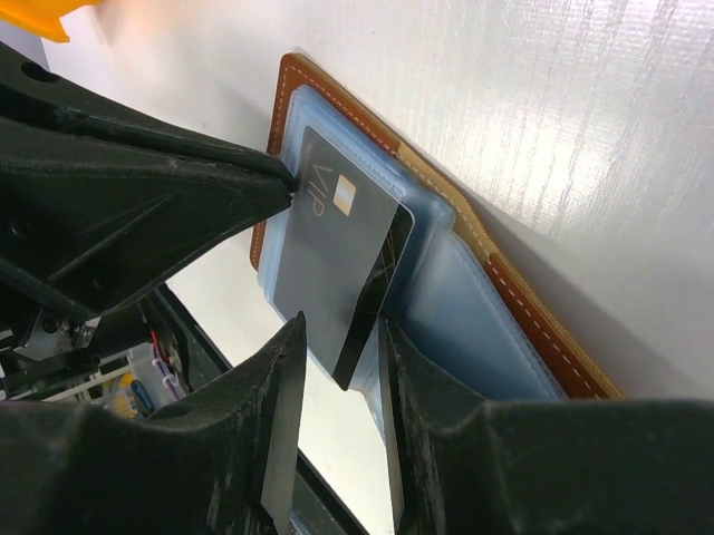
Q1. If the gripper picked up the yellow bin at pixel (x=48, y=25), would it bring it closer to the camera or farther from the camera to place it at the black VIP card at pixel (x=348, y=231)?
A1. closer

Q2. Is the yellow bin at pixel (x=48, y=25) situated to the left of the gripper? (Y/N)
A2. Y

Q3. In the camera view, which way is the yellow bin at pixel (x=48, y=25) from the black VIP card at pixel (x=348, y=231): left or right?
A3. left

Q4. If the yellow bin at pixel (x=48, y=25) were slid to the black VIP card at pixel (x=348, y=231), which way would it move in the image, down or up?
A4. down

